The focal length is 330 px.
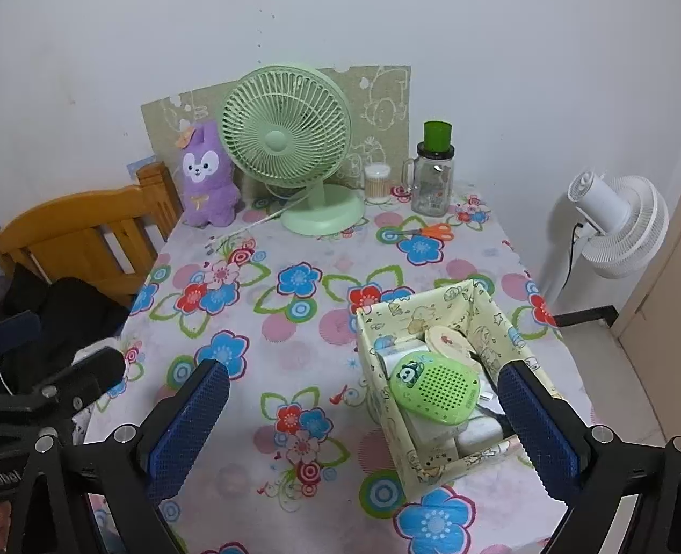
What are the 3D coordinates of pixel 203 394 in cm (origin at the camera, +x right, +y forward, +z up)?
(-4.5, 9.6, -3.8)

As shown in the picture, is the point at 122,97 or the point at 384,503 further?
the point at 122,97

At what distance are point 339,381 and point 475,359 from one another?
0.568ft

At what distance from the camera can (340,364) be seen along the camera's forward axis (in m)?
0.429

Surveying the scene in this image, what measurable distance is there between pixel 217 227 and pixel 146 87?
37.9 centimetres

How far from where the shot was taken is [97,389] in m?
0.110

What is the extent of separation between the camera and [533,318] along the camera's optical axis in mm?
444

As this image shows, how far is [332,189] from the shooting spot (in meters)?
0.718

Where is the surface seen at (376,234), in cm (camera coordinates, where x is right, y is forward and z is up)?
(6.9, 62.4, 8.1)

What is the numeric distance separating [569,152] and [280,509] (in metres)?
0.980

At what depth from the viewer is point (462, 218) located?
25.31 inches

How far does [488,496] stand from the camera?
0.277m

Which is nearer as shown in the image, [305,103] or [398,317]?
[398,317]

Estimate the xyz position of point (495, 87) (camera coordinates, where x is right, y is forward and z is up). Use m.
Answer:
(0.340, 0.589, 0.423)

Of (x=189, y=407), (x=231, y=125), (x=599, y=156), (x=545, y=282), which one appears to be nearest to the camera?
(x=189, y=407)

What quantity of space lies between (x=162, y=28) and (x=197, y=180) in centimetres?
36.1

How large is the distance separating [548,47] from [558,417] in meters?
0.817

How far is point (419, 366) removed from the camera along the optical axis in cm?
33.6

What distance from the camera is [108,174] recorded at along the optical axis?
2.267ft

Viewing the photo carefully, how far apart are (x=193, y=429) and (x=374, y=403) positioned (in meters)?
0.301

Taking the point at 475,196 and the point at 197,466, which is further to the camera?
the point at 475,196

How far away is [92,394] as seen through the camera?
10.6cm

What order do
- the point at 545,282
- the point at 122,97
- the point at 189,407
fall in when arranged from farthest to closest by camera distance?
the point at 545,282 → the point at 122,97 → the point at 189,407
